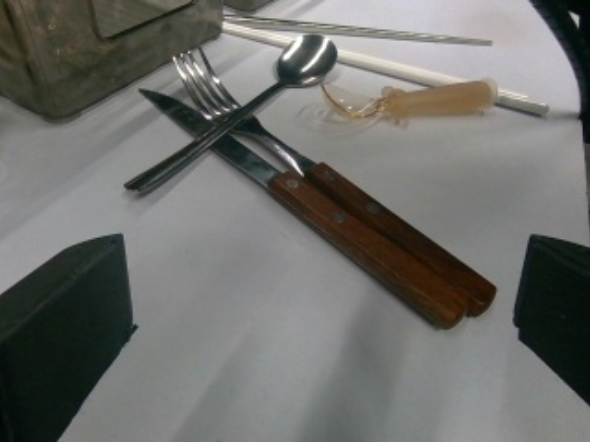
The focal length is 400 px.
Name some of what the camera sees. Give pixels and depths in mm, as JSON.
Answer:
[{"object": "spoon", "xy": [306, 58], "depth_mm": 262}, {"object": "wood-handled knife", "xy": [360, 244], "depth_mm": 165}, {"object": "wood-handled fork", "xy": [198, 76], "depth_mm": 230}]

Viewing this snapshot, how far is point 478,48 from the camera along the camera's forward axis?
0.353 meters

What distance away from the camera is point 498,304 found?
0.558ft

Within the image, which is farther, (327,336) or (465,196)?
(465,196)

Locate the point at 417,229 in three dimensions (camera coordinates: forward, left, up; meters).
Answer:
(0.193, -0.058, -0.004)

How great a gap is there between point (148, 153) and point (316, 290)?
0.108m

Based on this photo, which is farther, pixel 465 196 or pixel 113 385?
pixel 465 196

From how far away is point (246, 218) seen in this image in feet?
0.591

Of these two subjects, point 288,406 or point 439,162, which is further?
point 439,162

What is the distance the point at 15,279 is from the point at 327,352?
117mm

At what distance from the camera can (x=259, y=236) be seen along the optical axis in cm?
17.4

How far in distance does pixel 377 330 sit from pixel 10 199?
161mm

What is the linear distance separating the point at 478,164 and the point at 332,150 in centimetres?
8.7

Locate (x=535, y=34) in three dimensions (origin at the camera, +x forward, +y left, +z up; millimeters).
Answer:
(398, -237, 185)

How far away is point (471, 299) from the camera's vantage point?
158mm

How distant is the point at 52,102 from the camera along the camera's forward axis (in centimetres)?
19.3

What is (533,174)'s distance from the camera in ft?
0.780

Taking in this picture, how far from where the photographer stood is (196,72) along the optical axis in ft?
0.754
